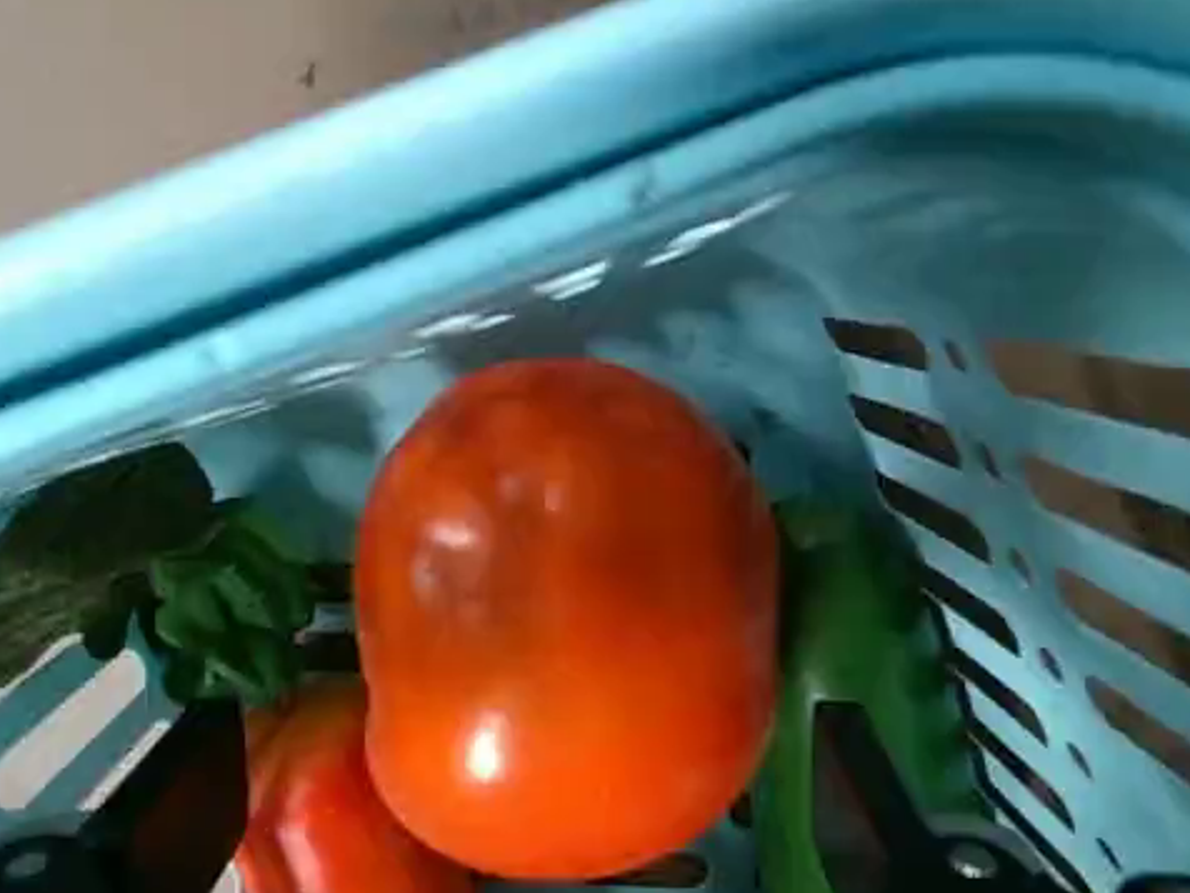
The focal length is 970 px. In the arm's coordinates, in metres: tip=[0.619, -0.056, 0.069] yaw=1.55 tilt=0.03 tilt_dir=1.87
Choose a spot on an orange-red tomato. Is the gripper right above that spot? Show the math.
Orange-red tomato: at (563, 604)
Where the gripper would land: (535, 711)
Error right in the picture ≈ 0.005 m
Error up in the picture ≈ 0.024 m
Picture right, in the arm's axes = (cos(yaw), sin(yaw)) = (cos(1.55), sin(1.55)) = (0.021, 1.000)
Picture up, in the arm's axes = (-sin(yaw), cos(yaw)) = (-1.000, 0.021)
Move = error right × picture right + error up × picture up = 0.005 × (0.021, 1.000) + 0.024 × (-1.000, 0.021) = (-0.024, 0.006) m
Target = tip + move = (0.619, -0.056) + (-0.024, 0.006) = (0.595, -0.050) m
Length of the move = √((-0.024)² + 0.006²) = 0.025 m
Lined up (within 0.02 m)? 0.025 ≥ 0.02, so no
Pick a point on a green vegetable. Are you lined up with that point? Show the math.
Green vegetable: at (848, 644)
Where the gripper would land: (535, 711)
Error right in the picture ≈ 0.059 m
Error up in the picture ≈ -0.001 m
Picture right, in the arm's axes = (cos(yaw), sin(yaw)) = (cos(1.55), sin(1.55)) = (0.021, 1.000)
Picture up, in the arm's axes = (-sin(yaw), cos(yaw)) = (-1.000, 0.021)
Move = error right × picture right + error up × picture up = 0.059 × (0.021, 1.000) + (-0.001) × (-1.000, 0.021) = (0.002, 0.059) m
Target = tip + move = (0.619, -0.056) + (0.002, 0.059) = (0.621, 0.003) m
Length of the move = √(0.002² + 0.059²) = 0.059 m
Lined up (within 0.02 m)? 0.059 ≥ 0.02, so no
